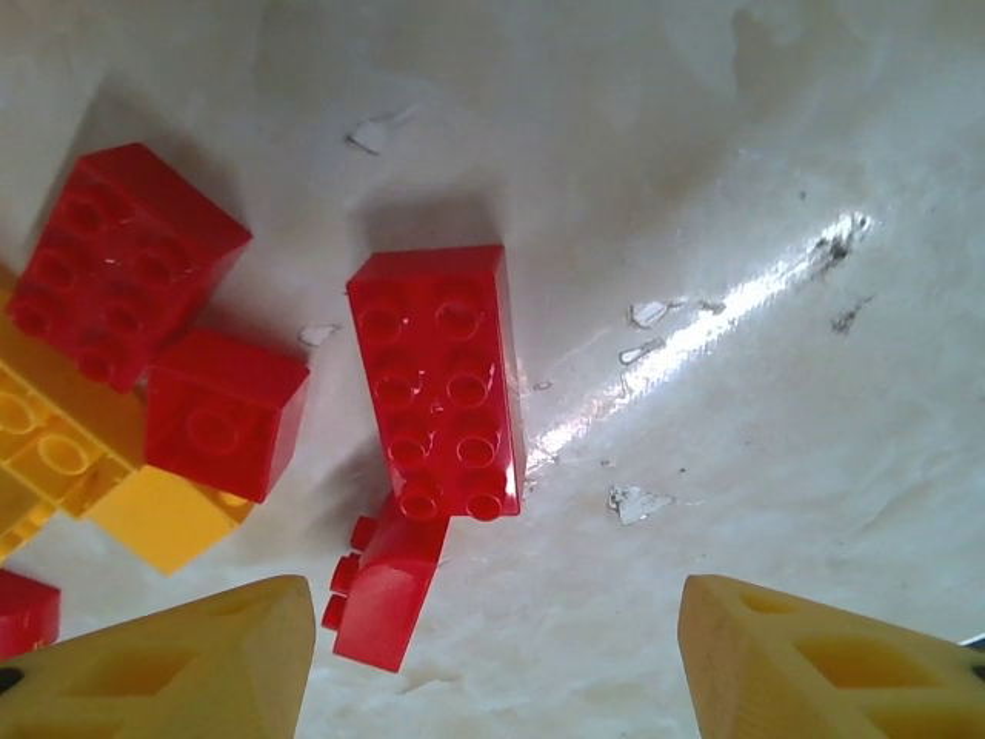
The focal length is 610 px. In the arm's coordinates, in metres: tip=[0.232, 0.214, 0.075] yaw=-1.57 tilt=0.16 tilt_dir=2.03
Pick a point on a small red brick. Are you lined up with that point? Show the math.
Small red brick: pixel (385, 593)
Spot straight below the gripper: (530, 397)
Gap right in the image ≈ -0.033 m
Gap up in the image ≈ -0.045 m
Image right, in the arm's axes = (cos(yaw), sin(yaw)) = (cos(-1.57), sin(-1.57)) = (0.001, -1.000)
Image up, in the arm's axes = (-sin(yaw), cos(yaw)) = (1.000, 0.001)
Move = gap right · image right + gap up · image up = -0.033 · (0.001, -1.000) + (-0.045) · (1.000, 0.001) = (-0.045, 0.033) m
New position = tip + move = (0.232, 0.214) + (-0.045, 0.033) = (0.187, 0.247) m
Length of the move = √((-0.045)² + 0.033²) = 0.056 m
Lined up (within 0.02 m)? 0.056 ≥ 0.02, so no
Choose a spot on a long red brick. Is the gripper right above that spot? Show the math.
Long red brick: pixel (439, 377)
Spot straight below the gripper: (530, 397)
Gap right in the image ≈ -0.020 m
Gap up in the image ≈ 0.010 m
Image right, in the arm's axes = (cos(yaw), sin(yaw)) = (cos(-1.57), sin(-1.57)) = (0.001, -1.000)
Image up, in the arm's axes = (-sin(yaw), cos(yaw)) = (1.000, 0.001)
Move = gap right · image right + gap up · image up = -0.020 · (0.001, -1.000) + 0.010 · (1.000, 0.001) = (0.010, 0.020) m
New position = tip + move = (0.232, 0.214) + (0.010, 0.020) = (0.242, 0.234) m
Length of the move = √(0.010² + 0.020²) = 0.022 m
Lined up (within 0.02 m)? 0.022 ≥ 0.02, so no
